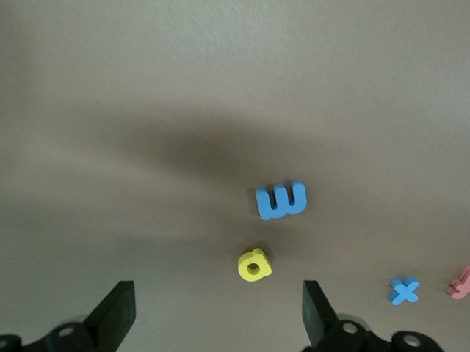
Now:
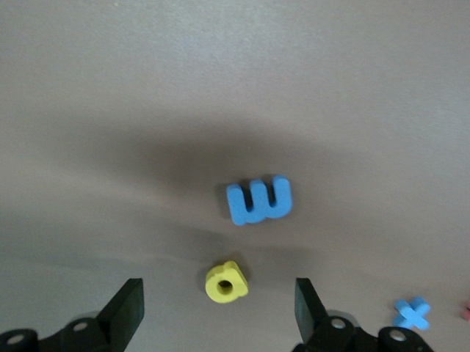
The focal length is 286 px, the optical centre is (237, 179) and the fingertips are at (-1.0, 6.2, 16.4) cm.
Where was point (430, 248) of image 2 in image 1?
[419, 236]
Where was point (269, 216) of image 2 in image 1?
[289, 213]
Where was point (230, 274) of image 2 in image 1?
[258, 259]
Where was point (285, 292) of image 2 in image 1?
[302, 272]
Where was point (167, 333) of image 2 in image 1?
[205, 305]
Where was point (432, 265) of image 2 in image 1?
[421, 249]
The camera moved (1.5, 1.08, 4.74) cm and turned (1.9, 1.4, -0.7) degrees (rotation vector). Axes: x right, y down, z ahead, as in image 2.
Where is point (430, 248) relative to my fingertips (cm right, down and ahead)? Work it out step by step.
Match in image 1: (419, 236)
Lens distortion: small
Corrected for the turn = (419, 236) rotated by (-1.9, -1.4, 0.7) degrees = (410, 247)
Disparity in x = 410 - 430 = -20 px
Pixels from centre = 410 - 237 = 173 px
Depth = (focal length * move right - pixels from centre * move ahead) / disparity = (286 * 1.5 - 173 * 4.74) / (-20) = (429 - 820.02) / (-20) = -391.02 / (-20) = 19.6 cm
Right of the camera ~ 13.4 cm
Down from the camera ~ 4.8 cm
From the fingertips = (right, down, depth) - fingertips = (13.4, 4.8, 19.6) - (-1.0, 6.2, 16.4) = (14.4, -1.4, 3.2) cm
Between the fingers? no
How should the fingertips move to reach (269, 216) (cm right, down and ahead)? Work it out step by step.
Match in image 1: (289, 213)
Lens distortion: small
Corrected for the turn = (289, 213) rotated by (-1.9, -1.4, 0.7) degrees = (282, 223)
Disparity in x = 282 - 269 = 13 px
Pixels from centre = 282 - 237 = 45 px
Depth = (focal length * move right - pixels from centre * move ahead) / disparity = (286 * 1.5 - 45 * 4.74) / 13 = (429 - 213.3) / 13 = 215.7 / 13 = 16.6 cm
Right of the camera = (x - centre x) * depth / focal length = (269 - 237) * 16.6 / 286 = 1.9 cm
Down from the camera = (y - centre y) * depth / focal length = (216 - 179) * 16.6 / 286 = 2.1 cm
From the fingertips = (right, down, depth) - fingertips = (1.9, 2.1, 16.6) - (-1.0, 6.2, 16.4) = (2.9, -4.1, 0.2) cm
Between the fingers? no
